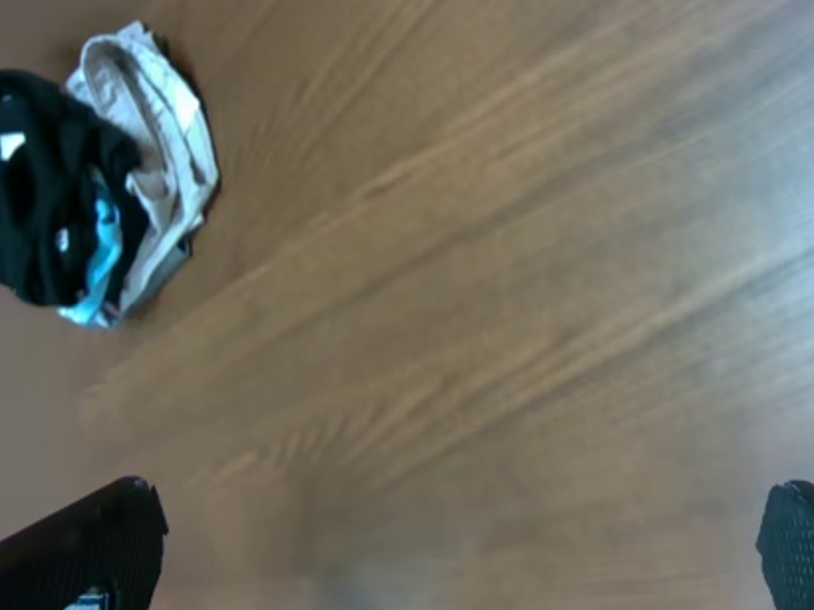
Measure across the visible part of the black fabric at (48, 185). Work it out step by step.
Physical size ~ 22.8 cm
Endpoints: (48, 82), (48, 304)
Size in the image = 304 - 82 = 222 px
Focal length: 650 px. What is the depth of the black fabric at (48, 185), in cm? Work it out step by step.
Depth = focal length * physical size / size in the image = 650 * 22.8 / 222 = 66.8 cm
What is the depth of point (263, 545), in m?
0.614
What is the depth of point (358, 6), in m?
0.509
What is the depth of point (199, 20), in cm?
67.2
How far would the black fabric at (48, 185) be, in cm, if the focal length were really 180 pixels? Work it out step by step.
Depth = focal length * physical size / size in the image = 180 * 22.8 / 222 = 18.5 cm
